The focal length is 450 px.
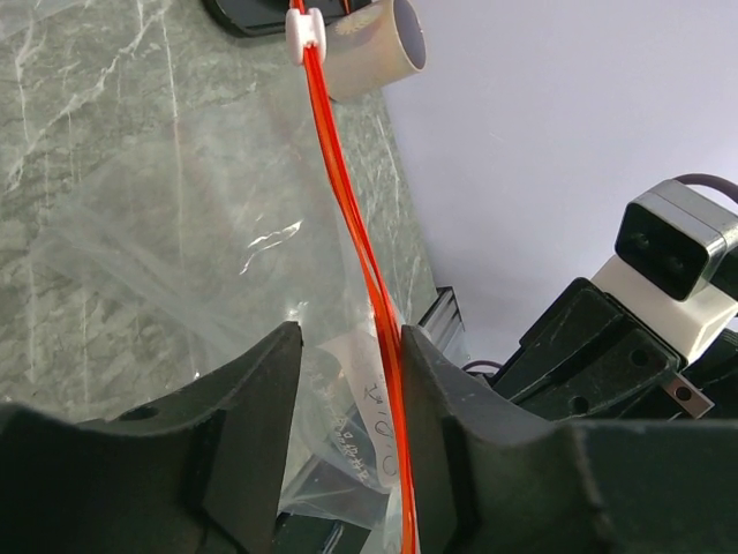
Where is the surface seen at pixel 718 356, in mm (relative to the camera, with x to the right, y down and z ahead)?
(189, 41, 240)

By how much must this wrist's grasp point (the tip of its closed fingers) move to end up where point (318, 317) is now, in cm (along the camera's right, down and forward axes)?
(-4.6, 2.3, 33.7)

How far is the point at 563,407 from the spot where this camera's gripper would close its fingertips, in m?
0.12

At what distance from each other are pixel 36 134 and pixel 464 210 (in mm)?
609

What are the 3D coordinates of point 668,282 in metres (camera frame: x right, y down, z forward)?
(0.136, 0.001, 0.203)

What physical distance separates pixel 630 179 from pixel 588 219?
0.08 meters

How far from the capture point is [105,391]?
288 millimetres

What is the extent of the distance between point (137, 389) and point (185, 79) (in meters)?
0.25

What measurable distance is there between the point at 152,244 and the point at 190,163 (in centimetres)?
8.0

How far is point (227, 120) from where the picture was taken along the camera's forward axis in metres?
0.41

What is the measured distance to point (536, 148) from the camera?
67.3 centimetres

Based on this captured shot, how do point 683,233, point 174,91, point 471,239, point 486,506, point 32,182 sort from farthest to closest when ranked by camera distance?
point 471,239, point 174,91, point 32,182, point 683,233, point 486,506

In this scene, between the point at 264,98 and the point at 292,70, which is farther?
the point at 292,70

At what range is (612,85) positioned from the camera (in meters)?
0.60

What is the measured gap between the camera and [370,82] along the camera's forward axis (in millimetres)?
526

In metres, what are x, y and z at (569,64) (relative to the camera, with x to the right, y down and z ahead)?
(0.277, -0.297, 0.615)

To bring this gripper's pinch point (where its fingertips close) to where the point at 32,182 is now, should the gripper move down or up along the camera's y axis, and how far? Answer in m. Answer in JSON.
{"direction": "up", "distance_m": 0.076}

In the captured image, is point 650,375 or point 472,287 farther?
point 472,287

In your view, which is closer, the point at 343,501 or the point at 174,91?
the point at 174,91

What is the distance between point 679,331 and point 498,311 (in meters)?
0.61

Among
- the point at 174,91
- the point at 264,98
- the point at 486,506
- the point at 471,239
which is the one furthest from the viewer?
the point at 471,239

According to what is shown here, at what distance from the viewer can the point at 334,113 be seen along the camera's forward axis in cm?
56.5

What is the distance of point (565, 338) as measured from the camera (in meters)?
0.21

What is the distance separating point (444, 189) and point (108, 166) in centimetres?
55.1

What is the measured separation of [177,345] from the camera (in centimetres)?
33.6

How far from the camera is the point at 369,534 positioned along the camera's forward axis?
0.51 m

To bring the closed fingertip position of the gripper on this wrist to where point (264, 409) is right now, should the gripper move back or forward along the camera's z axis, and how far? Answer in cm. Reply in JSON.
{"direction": "back", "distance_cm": 5.1}
